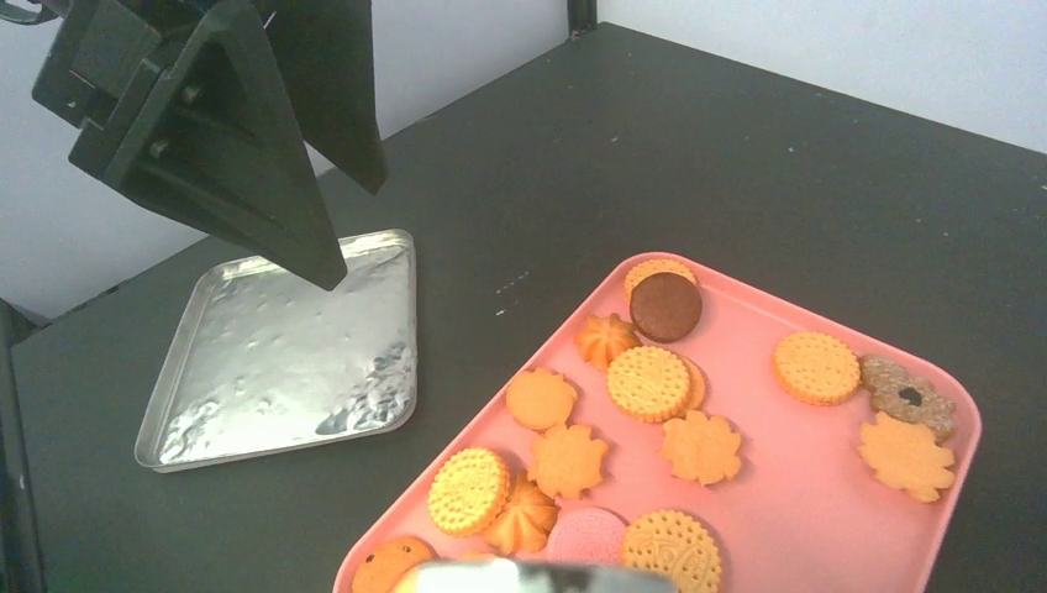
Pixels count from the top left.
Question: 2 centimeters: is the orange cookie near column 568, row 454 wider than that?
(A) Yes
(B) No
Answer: (A) Yes

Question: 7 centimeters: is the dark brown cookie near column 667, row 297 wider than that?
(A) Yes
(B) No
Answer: (B) No

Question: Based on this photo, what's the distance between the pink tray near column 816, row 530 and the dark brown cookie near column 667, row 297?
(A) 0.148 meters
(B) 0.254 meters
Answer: (A) 0.148 meters

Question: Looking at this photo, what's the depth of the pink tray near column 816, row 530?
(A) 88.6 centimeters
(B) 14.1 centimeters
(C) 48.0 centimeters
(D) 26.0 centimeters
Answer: (D) 26.0 centimeters

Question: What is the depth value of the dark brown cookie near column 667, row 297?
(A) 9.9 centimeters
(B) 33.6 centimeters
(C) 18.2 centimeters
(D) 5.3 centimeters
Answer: (B) 33.6 centimeters

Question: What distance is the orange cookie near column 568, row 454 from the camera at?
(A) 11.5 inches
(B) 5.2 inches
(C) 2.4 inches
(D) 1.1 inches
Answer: (A) 11.5 inches

